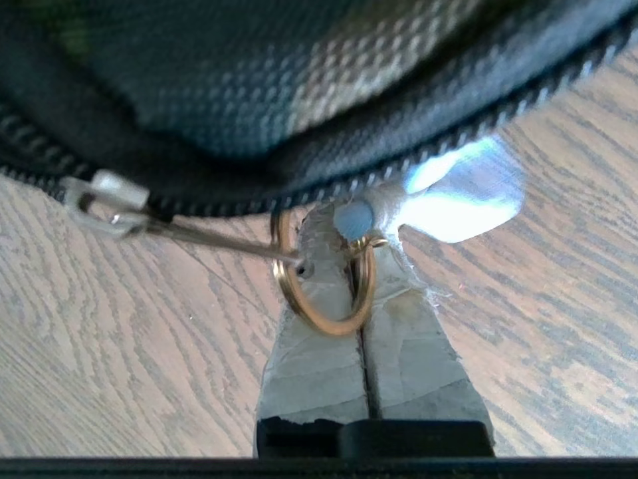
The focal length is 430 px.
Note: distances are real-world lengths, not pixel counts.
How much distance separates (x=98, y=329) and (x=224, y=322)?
95 mm

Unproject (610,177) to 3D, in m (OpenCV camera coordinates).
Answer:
(0.118, -0.025, 0.174)

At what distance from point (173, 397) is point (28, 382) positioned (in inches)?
4.95

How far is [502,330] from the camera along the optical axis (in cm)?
19.7

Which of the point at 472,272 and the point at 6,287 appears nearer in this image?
the point at 472,272

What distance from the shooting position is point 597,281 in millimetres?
182

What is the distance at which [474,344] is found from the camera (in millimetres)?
202

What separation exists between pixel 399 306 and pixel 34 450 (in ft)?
1.164

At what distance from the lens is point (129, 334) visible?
264 millimetres

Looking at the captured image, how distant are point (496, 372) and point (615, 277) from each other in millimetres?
66

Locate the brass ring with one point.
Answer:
(323, 279)

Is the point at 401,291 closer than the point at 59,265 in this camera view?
Yes

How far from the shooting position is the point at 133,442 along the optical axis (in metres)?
0.281

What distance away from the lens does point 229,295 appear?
23.6 centimetres

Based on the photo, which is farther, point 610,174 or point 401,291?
point 610,174

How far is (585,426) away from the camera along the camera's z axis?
0.194 metres

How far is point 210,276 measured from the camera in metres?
0.238

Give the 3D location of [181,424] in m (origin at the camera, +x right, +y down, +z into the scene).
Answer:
(-0.087, 0.116, 0.265)
